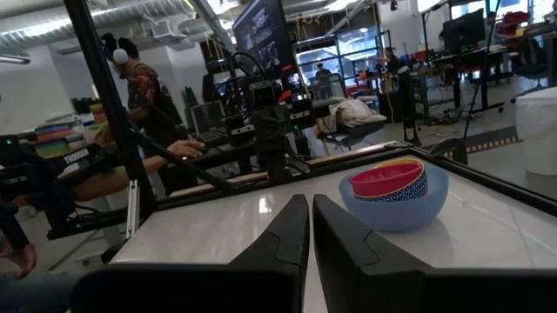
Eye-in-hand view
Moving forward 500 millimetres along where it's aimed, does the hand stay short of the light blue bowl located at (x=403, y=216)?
no
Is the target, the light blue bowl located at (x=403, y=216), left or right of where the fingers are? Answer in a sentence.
Compared with the jaws, the light blue bowl located at (x=403, y=216) is off to the right.
